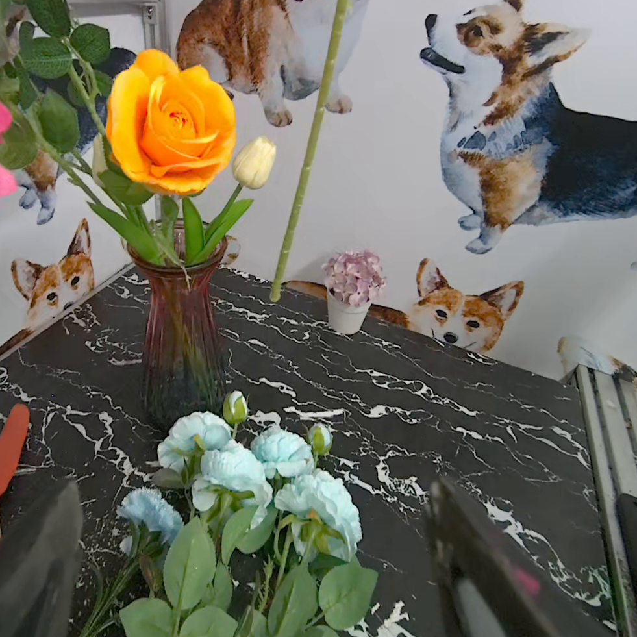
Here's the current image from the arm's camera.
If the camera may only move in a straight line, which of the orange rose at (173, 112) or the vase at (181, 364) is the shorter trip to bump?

The orange rose.

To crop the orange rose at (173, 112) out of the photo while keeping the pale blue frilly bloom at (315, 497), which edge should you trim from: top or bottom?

Top.

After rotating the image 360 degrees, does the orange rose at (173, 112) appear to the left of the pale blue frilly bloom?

Yes.

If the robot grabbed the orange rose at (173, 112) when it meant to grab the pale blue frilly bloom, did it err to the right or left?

Left.

